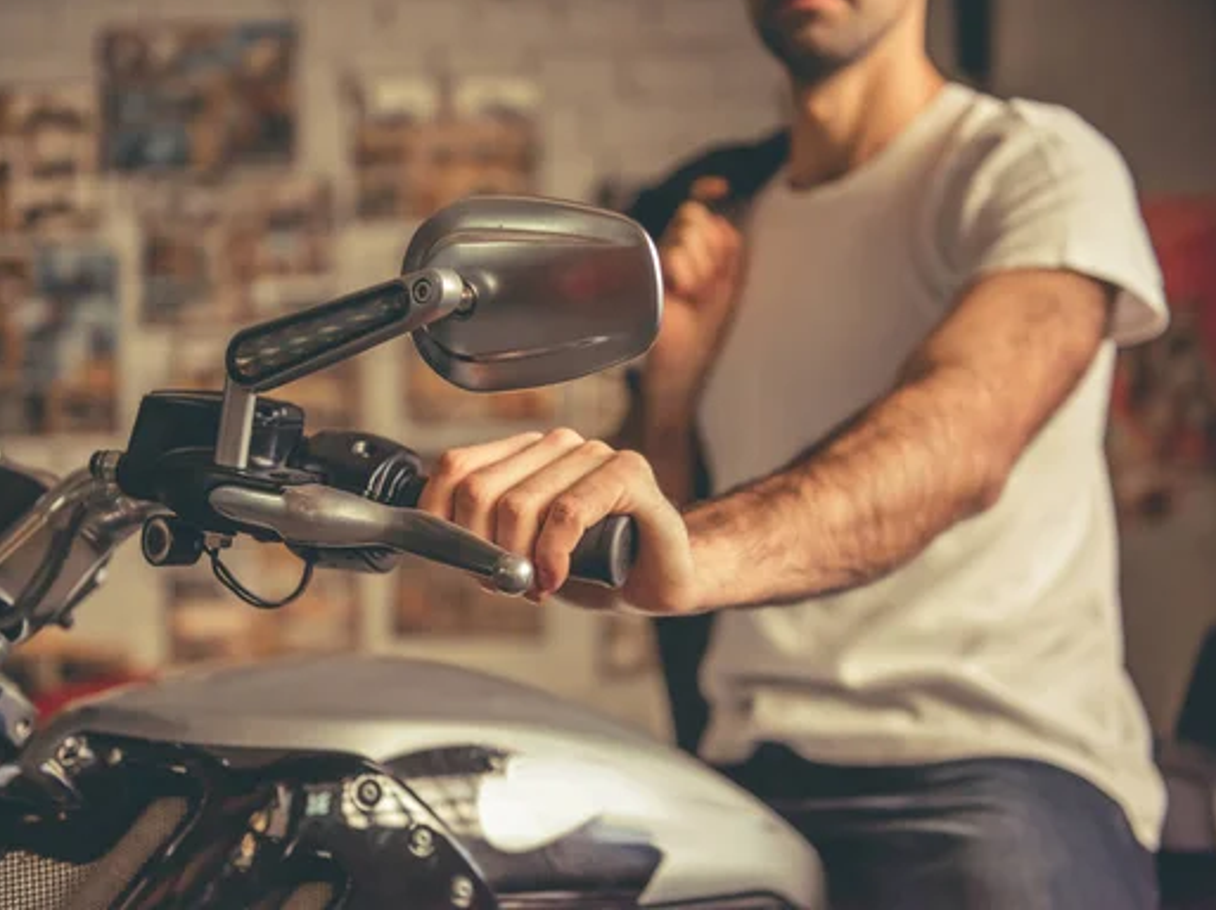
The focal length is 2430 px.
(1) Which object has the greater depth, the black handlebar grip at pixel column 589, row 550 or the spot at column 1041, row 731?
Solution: spot at column 1041, row 731
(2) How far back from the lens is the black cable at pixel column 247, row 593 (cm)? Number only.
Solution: 118.4
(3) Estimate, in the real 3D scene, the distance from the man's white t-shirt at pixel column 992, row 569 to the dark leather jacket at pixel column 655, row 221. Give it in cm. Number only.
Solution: 49.3
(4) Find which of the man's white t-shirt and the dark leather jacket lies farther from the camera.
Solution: dark leather jacket
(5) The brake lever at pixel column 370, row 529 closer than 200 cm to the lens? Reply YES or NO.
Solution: YES
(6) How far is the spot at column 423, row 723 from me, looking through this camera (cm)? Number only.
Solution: 130.6
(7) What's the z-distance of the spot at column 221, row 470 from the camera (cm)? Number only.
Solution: 113.8
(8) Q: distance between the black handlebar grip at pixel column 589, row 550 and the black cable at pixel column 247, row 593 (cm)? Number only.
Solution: 16.8
